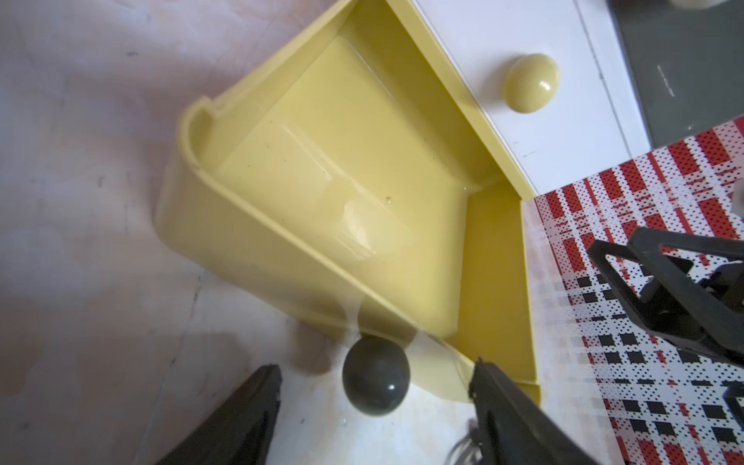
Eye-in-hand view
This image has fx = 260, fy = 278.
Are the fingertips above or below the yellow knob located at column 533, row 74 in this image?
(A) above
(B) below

B

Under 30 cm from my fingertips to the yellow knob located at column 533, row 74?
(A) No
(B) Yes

B

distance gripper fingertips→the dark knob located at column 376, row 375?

0.005 m.

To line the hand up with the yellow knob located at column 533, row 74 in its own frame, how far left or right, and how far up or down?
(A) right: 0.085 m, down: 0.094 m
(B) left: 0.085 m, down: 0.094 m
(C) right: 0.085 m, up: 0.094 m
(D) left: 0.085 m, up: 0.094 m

C

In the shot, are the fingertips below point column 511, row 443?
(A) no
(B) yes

A

